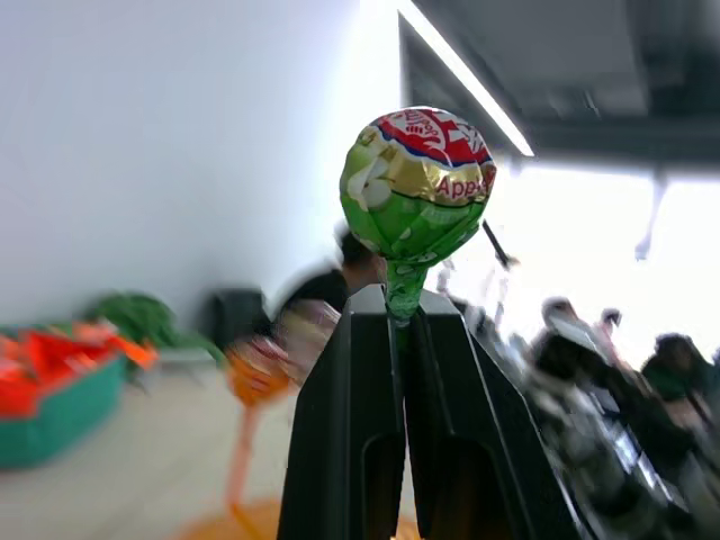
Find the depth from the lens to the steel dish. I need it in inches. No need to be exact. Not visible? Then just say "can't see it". can't see it
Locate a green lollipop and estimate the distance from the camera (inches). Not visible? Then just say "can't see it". x=417, y=185, 3 inches
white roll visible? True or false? False
